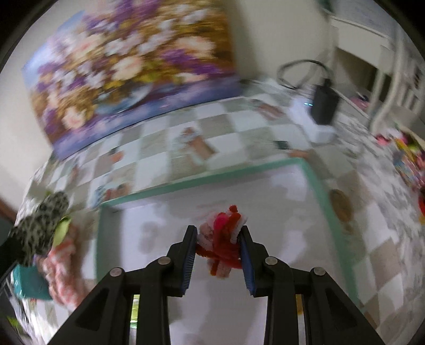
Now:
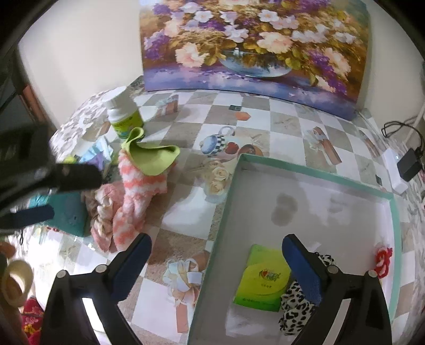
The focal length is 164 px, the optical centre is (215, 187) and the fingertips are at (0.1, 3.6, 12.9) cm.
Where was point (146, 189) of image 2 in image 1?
[60, 255]
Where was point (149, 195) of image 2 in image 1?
[64, 257]
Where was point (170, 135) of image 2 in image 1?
[74, 201]
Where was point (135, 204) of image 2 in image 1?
[60, 267]
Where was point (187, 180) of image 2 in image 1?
[86, 237]
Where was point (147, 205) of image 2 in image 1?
[69, 264]
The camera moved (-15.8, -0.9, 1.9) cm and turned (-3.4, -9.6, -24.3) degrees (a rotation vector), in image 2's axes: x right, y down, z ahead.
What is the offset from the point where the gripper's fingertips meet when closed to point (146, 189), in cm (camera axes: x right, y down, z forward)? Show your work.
In image 1: (60, 255)
Lens distortion: too large to triangulate
Depth by eye ≈ 17.3 cm
Right of the camera ≈ -7.7 cm
Down from the camera ≈ 0.2 cm
Offset = (right, down, depth) − fingertips = (-7.7, 0.2, 17.3) − (0.1, 3.6, 12.9) = (-7.8, -3.4, 4.4) cm
If I closed now, would that point be between the fingertips? no
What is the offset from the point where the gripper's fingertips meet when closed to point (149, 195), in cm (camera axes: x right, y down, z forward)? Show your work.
In image 1: (64, 257)
Lens distortion: too large to triangulate
Depth by eye ≈ 17.9 cm
Right of the camera ≈ -7.6 cm
Down from the camera ≈ 0.9 cm
Offset = (right, down, depth) − fingertips = (-7.6, 0.9, 17.9) − (0.1, 3.6, 12.9) = (-7.7, -2.7, 5.0) cm
If I closed now, would that point be between the fingertips? no
